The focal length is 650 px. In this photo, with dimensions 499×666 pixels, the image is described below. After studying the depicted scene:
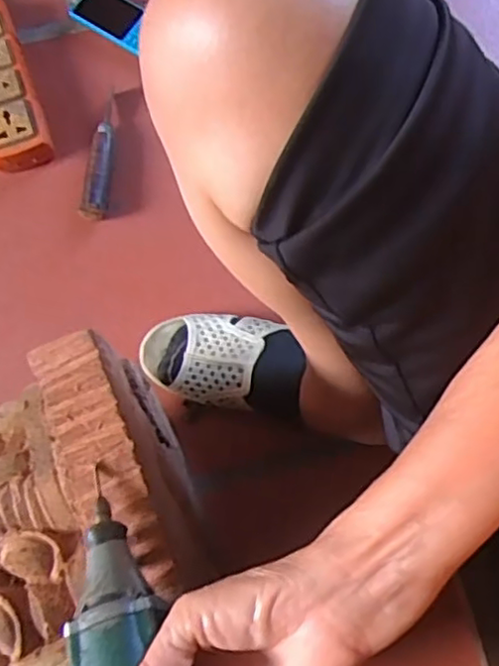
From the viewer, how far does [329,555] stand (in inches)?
12.40

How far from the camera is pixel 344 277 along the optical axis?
27.8 centimetres

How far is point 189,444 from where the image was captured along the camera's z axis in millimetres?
630

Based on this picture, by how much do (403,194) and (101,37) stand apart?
1.905 feet

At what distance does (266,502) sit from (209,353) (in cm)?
15.3

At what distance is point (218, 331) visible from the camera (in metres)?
0.612

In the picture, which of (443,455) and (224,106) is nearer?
(224,106)

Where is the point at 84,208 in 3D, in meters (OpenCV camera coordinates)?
(-0.164, -0.125, 0.655)

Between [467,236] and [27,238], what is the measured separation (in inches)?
19.66

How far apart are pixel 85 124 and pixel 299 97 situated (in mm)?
528

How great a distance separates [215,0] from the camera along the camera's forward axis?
22.4cm

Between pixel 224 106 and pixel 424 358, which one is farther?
pixel 424 358

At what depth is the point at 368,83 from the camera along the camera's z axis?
232 millimetres

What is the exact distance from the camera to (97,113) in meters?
0.705

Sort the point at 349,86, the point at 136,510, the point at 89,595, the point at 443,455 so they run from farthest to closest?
the point at 136,510 > the point at 89,595 > the point at 443,455 > the point at 349,86

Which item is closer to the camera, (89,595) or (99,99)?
(89,595)

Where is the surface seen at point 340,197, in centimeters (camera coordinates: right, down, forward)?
(3.6, -5.4, 25.4)

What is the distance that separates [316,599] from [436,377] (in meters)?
0.123

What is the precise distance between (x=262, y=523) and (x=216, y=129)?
1.478 feet

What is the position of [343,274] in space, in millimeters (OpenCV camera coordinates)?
(40, -25, 277)

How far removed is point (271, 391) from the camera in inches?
22.90

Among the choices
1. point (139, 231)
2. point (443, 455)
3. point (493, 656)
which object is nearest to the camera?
point (443, 455)

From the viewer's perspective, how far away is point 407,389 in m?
0.344
